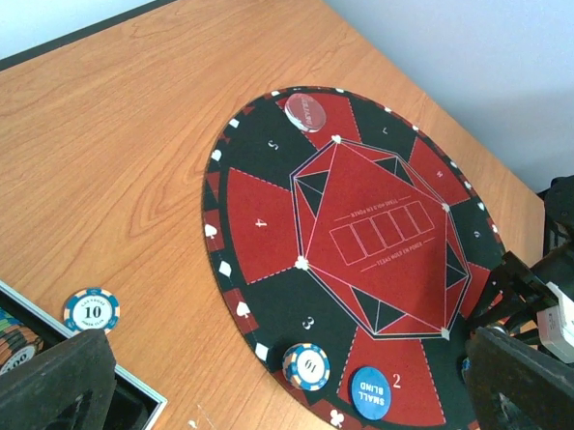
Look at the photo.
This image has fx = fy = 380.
[INFO] the point at (396, 161) or the point at (93, 99) nearer camera: point at (93, 99)
[INFO] measured depth of the point at (59, 292) (mm): 293
[INFO] distance from camera to the point at (394, 136) (mm): 606
[INFO] the point at (464, 95) range from camera (mm): 751
